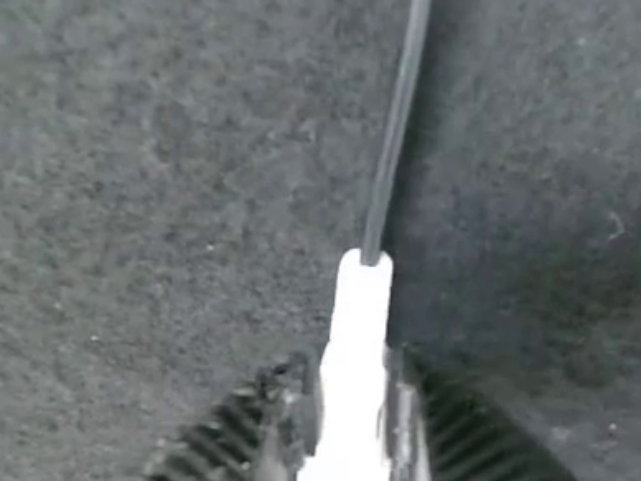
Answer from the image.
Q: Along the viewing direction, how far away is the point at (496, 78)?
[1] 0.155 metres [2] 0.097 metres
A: 2
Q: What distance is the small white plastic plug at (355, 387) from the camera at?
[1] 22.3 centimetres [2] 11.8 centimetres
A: 2
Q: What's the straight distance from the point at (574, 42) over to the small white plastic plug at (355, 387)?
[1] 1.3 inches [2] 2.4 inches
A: 2
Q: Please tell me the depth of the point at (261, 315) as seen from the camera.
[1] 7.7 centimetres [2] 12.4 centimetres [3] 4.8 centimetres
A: 2
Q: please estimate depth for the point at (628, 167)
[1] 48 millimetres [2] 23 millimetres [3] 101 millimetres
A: 3
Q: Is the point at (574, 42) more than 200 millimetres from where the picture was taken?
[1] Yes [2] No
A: 2
